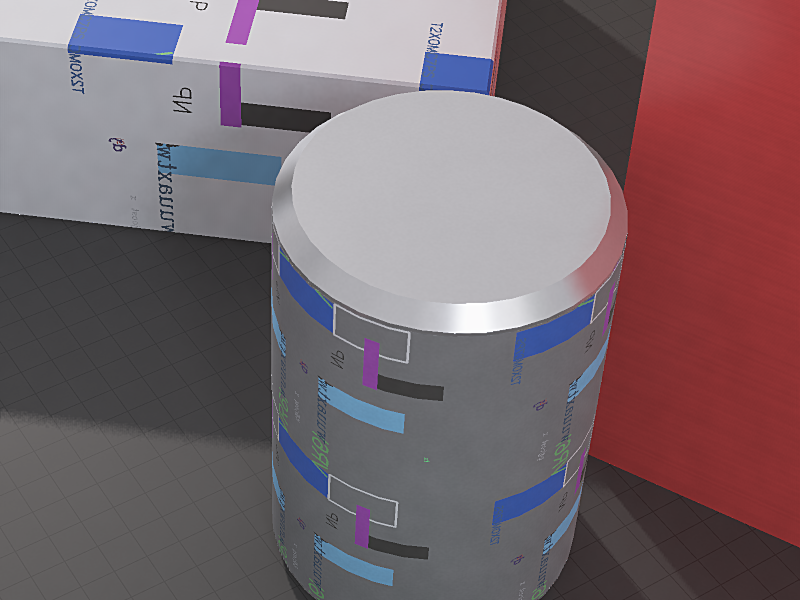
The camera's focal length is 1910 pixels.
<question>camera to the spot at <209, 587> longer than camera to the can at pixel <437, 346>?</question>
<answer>Yes.</answer>
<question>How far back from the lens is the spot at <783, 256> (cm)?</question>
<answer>41.7</answer>
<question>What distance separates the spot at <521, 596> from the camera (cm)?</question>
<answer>44.4</answer>
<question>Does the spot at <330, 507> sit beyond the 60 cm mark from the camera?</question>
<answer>No.</answer>
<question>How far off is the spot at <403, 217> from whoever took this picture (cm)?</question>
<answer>38.8</answer>
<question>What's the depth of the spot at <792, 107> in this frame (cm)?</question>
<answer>39.2</answer>
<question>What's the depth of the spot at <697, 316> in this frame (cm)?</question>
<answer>44.2</answer>
